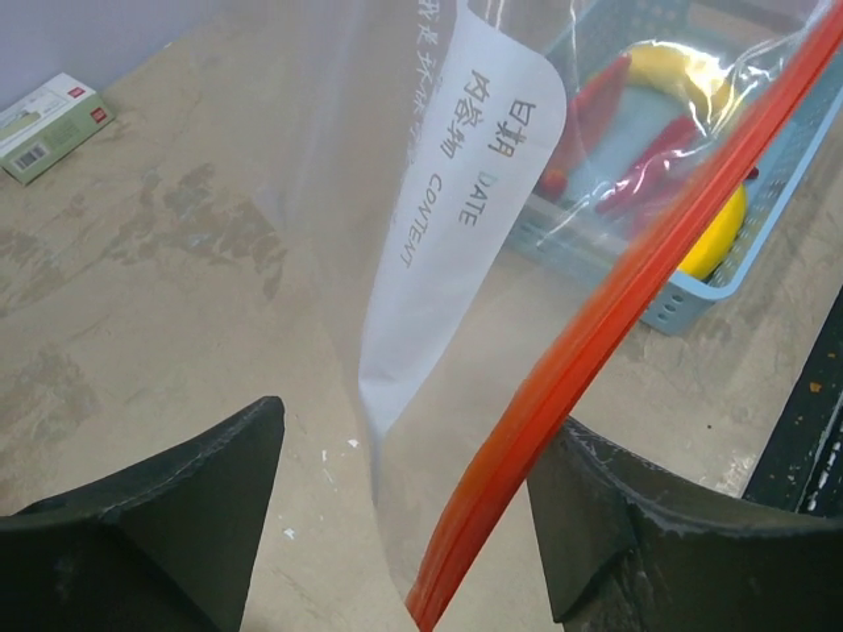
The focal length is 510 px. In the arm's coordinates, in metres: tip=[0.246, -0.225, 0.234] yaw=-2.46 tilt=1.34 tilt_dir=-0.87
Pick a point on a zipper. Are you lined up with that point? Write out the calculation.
Zipper: pixel (613, 310)
Where the gripper would land if lowered vertically: (439, 518)
Offset right in the picture ≈ 0.051 m
Offset up in the picture ≈ 0.005 m
Picture right, in the arm's axes = (cos(yaw), sin(yaw)) = (cos(-2.46), sin(-2.46)) = (-0.777, -0.630)
Picture up, in the arm's axes = (-sin(yaw), cos(yaw)) = (0.630, -0.777)
Move = offset right × picture right + offset up × picture up = 0.051 × (-0.777, -0.630) + 0.005 × (0.630, -0.777) = (-0.036, -0.036) m
Goal = tip + move = (0.246, -0.225) + (-0.036, -0.036) = (0.210, -0.261) m
Distance to move = √((-0.036)² + (-0.036)²) = 0.051 m
Lined up (within 0.02 m)? 0.051 ≥ 0.02, so no
